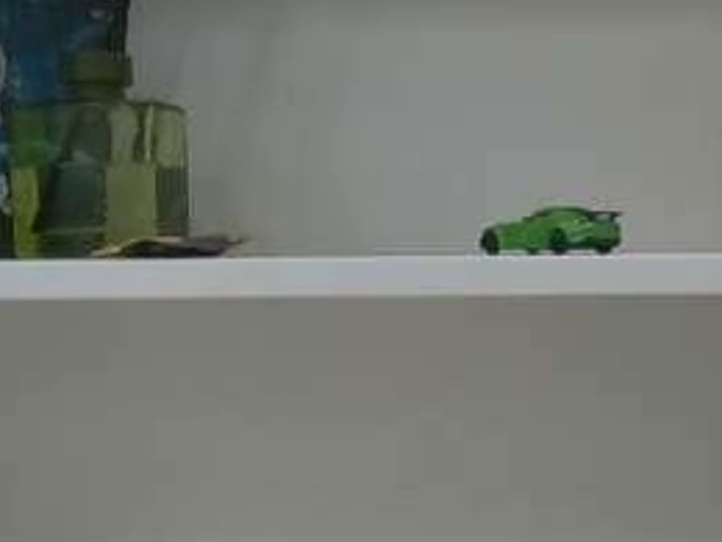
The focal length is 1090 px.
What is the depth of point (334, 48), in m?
0.73
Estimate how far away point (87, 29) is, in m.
0.69
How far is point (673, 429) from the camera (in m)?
0.75
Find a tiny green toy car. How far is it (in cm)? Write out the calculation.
Position in the image: (551, 229)
Edge pixels: (484, 230), (620, 230)
Apparent size = 620 - 484 = 136 px
True size ≈ 7.6 cm
Distance from the camera = focal length × true size / apparent size = 1090 × 7.6 / 136 = 60.9 cm
